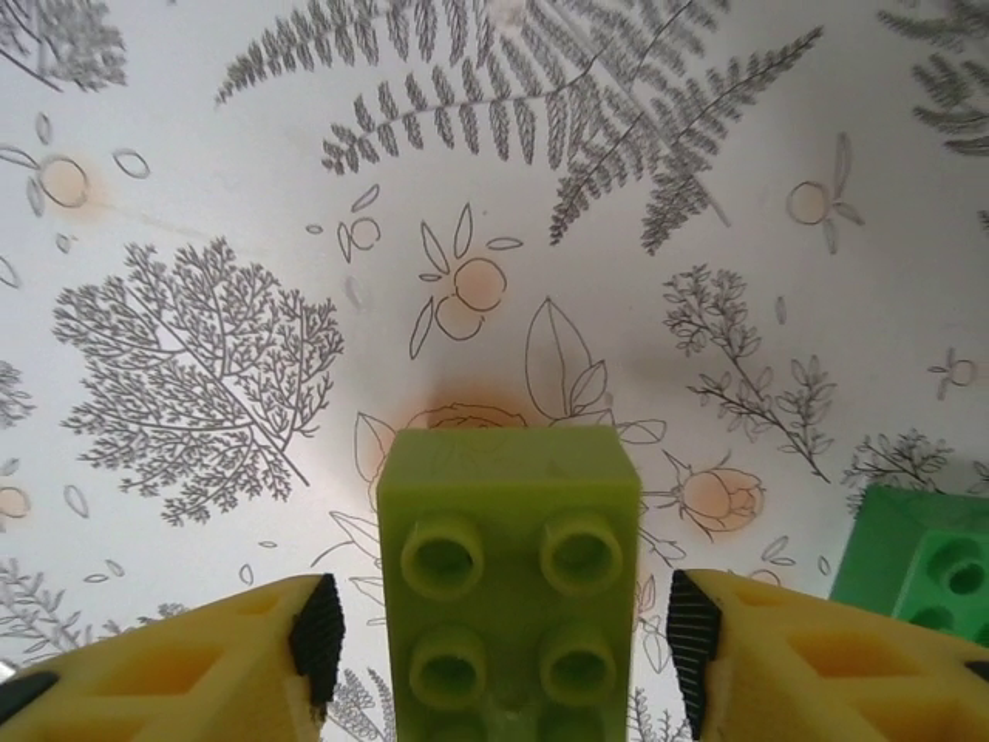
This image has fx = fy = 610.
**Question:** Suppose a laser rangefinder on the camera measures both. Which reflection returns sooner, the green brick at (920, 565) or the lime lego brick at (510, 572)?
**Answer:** the lime lego brick

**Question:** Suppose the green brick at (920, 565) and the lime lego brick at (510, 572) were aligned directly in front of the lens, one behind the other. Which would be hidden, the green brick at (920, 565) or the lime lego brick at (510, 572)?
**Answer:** the green brick

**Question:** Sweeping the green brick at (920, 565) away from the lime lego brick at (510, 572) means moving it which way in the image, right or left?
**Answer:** right

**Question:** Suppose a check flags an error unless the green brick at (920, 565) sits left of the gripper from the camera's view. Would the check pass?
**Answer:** no

